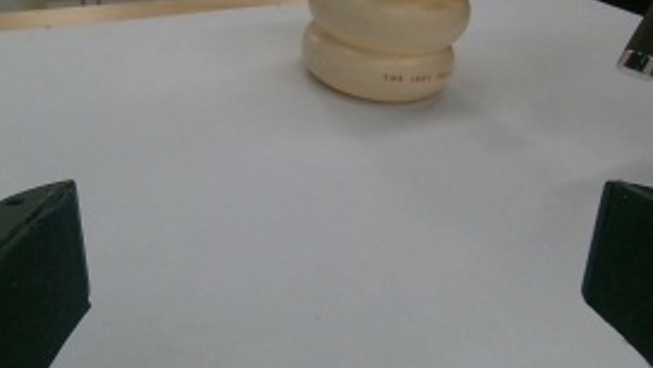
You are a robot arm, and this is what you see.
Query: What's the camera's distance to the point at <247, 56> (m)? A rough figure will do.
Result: 0.37 m
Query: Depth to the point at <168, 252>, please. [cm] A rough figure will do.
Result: 20 cm
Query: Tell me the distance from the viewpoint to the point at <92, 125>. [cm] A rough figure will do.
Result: 27 cm
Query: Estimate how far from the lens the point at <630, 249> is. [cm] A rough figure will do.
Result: 9 cm
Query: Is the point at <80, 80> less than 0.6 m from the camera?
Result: Yes
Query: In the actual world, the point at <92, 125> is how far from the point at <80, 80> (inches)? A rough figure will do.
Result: 2 in
